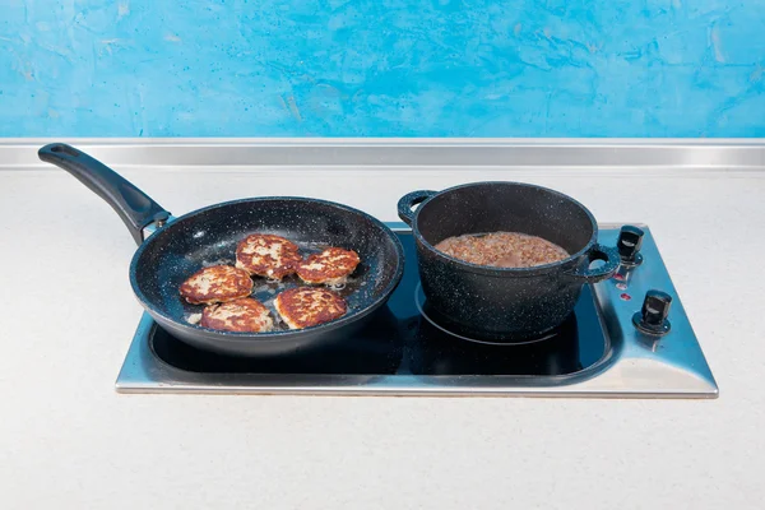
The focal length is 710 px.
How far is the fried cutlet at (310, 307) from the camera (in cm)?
92.5
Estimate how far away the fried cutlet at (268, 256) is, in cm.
104.8
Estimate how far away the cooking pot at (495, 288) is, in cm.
89.9
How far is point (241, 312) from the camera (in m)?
0.90
